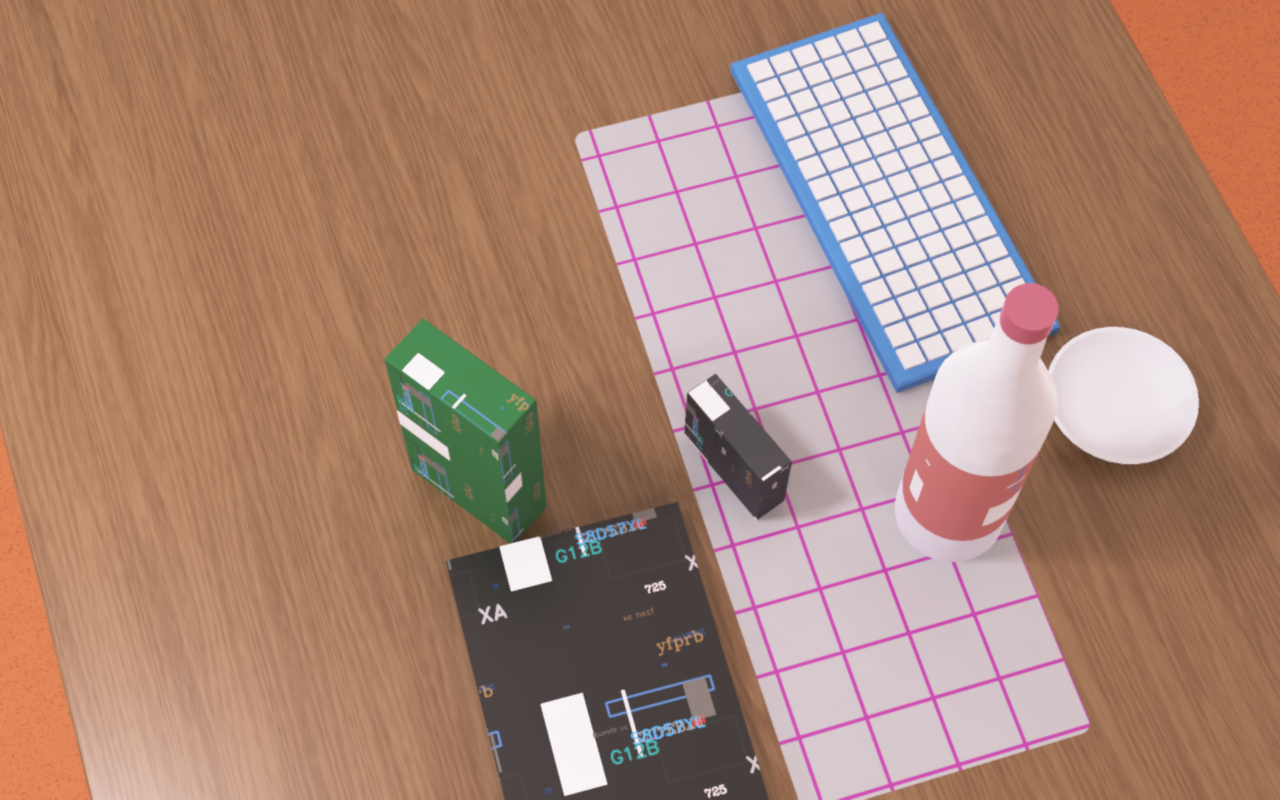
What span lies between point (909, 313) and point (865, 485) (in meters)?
0.134

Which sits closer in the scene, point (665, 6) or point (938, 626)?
point (938, 626)

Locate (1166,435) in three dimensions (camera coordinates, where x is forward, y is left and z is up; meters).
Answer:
(1.362, -0.372, -0.025)

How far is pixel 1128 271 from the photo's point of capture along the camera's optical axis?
4.692 ft

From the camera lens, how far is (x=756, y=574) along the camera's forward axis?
1325 mm

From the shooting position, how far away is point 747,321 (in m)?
1.409

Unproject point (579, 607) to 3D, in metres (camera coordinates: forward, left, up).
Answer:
(1.297, 0.041, -0.140)

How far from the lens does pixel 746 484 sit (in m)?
1.313

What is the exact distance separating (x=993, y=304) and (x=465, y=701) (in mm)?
474

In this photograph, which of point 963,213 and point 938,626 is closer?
point 938,626

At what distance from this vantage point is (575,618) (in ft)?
4.243

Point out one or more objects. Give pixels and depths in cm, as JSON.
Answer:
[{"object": "bottle", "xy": [980, 433], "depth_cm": 115.5}, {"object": "keyboard", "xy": [885, 193], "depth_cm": 143.8}]

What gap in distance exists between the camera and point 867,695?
50.72 inches

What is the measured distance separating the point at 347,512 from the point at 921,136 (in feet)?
1.689

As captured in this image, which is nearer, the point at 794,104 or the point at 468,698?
the point at 468,698

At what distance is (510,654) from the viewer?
1282 millimetres

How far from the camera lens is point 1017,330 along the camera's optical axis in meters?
1.073

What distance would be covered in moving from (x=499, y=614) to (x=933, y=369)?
35.7 centimetres
